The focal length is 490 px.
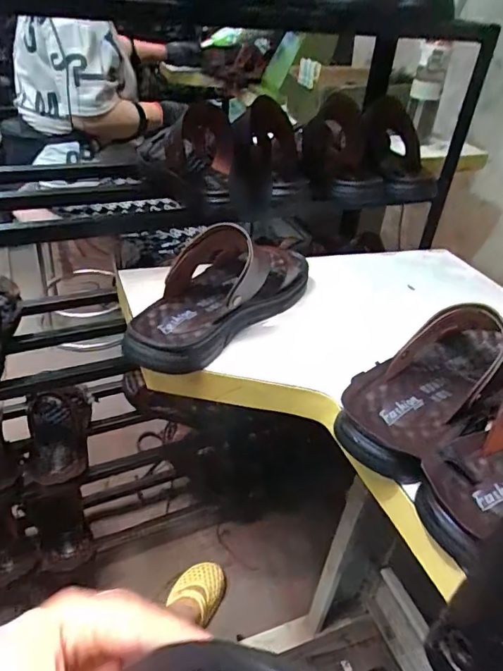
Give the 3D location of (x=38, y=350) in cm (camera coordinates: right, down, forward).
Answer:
(-34.2, 2.4, 78.7)

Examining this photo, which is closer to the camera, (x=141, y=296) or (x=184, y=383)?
(x=184, y=383)

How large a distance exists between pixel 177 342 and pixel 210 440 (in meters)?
0.548

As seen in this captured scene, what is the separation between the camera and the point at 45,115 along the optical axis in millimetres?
1192

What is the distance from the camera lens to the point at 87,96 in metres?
1.131

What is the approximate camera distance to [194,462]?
1148 mm

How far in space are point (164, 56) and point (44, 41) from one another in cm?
58.7

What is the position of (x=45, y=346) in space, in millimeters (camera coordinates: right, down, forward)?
(-331, 18, 788)

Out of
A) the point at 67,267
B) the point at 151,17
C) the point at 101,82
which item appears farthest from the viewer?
the point at 67,267

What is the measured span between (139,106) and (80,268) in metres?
0.624

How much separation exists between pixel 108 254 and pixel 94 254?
0.042 meters

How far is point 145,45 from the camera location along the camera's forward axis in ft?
5.230

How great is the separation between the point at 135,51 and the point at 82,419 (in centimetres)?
137.4

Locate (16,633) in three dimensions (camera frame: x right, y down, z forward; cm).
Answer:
(-10.5, 13.3, 22.0)

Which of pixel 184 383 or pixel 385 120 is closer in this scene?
pixel 184 383

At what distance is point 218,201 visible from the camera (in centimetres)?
61.7

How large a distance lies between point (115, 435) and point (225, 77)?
137.3cm

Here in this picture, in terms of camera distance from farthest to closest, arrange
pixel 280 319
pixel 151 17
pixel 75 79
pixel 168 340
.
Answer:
pixel 151 17
pixel 75 79
pixel 280 319
pixel 168 340

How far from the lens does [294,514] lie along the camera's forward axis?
1.142 metres

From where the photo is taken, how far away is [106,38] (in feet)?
3.770

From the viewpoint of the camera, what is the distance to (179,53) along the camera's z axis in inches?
64.83

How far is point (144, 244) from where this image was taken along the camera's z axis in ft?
4.563

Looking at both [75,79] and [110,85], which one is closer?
[75,79]
